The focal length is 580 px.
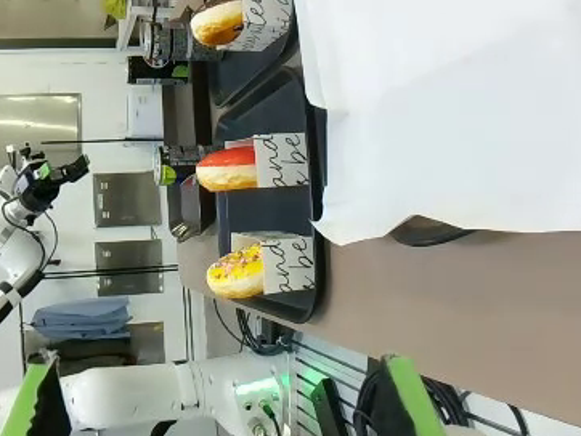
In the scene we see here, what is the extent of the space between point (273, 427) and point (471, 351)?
72.1 cm

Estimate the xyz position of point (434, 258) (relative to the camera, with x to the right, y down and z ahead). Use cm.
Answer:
(10.3, 2.9, 40.5)

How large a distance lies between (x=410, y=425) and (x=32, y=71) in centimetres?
393.2

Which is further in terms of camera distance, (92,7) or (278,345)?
(92,7)

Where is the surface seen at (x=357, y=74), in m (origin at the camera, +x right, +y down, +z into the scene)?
(0.053, -0.110, 0.438)

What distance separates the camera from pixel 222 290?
593 mm

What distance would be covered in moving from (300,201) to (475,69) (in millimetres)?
307

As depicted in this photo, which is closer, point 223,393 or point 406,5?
point 406,5

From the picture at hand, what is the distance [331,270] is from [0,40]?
369.3 cm

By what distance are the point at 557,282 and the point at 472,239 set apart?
7.8cm

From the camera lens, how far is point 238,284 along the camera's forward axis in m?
0.579

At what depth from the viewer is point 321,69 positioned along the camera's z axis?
0.468m

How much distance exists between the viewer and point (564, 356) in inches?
11.40

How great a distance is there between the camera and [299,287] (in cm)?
56.3

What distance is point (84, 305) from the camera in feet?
11.791

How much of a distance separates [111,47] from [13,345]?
6.928 ft

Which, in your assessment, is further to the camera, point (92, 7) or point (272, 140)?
point (92, 7)

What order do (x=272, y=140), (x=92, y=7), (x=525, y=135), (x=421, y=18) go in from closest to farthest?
1. (x=525, y=135)
2. (x=421, y=18)
3. (x=272, y=140)
4. (x=92, y=7)

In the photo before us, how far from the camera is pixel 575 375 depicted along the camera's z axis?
0.925 feet

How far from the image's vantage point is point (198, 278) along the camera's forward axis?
3.467ft

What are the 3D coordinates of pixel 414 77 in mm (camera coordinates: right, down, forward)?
(84, -91, 371)

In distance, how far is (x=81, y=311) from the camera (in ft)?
11.623

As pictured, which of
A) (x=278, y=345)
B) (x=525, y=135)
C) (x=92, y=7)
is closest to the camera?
(x=525, y=135)
